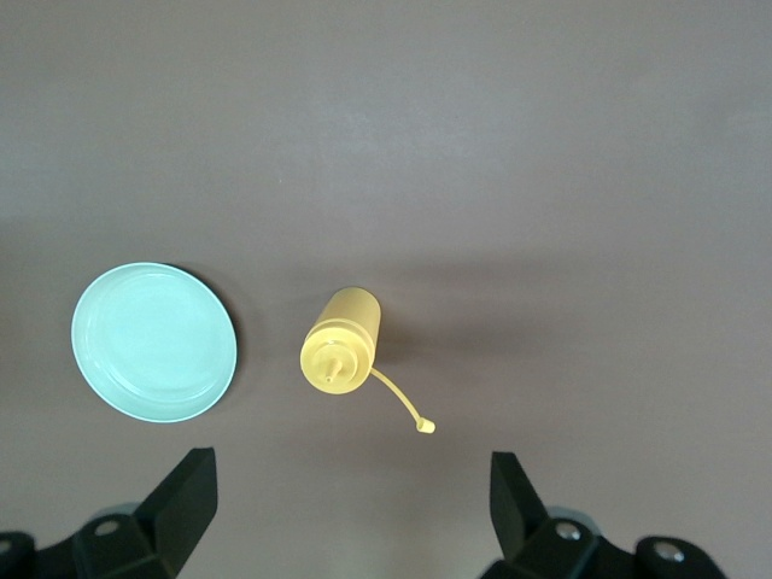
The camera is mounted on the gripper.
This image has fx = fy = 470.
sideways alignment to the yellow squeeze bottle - 28 mm left
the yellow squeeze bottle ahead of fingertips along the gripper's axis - 227 mm
